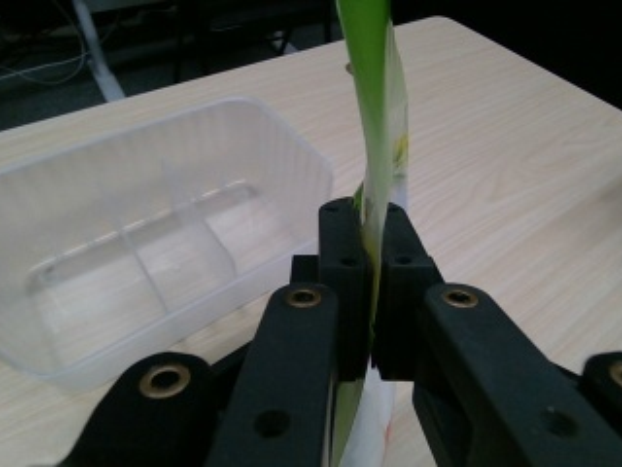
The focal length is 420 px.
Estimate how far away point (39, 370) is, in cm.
26.5
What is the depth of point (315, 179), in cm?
33.0
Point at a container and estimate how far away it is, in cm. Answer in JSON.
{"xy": [127, 236], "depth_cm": 37.0}
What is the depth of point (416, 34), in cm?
67.2
